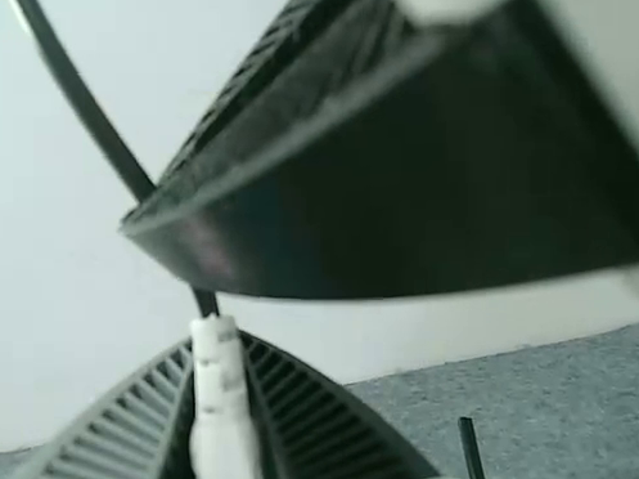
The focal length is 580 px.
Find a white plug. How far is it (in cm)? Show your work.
Position in the image: (219, 424)
Edges: (190, 434), (254, 429)
Span in the image = sqrt((254 - 190)^2 + (434 - 429)^2) = 64 px
Actual span: about 1.1 cm
Depth = focal length * actual span / span in the image = 580 * 1.1 / 64 = 10.0 cm
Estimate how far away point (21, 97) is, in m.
0.493
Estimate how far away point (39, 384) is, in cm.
56.4
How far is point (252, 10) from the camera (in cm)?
47.7
